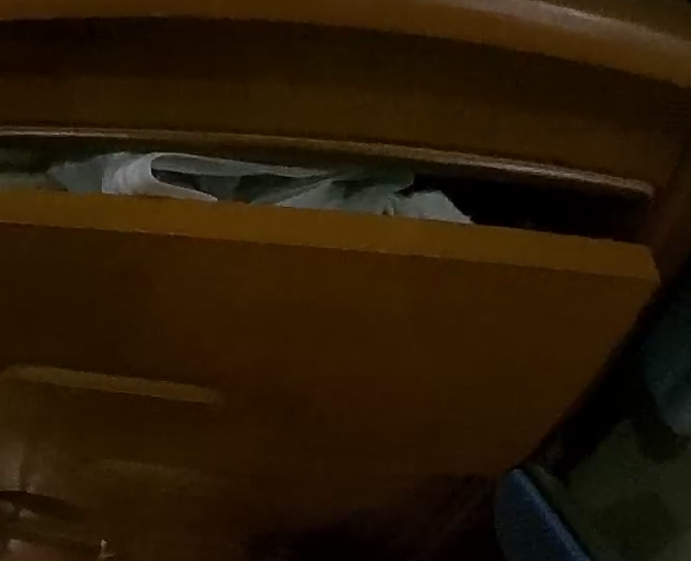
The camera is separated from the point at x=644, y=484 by 33.0 cm.
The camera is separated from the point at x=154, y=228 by 16.9 cm.
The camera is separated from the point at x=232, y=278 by 18.5 cm.
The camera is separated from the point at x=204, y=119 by 17.4 cm.
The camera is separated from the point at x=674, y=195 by 19.3 cm.
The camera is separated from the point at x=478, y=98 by 16.9 cm.
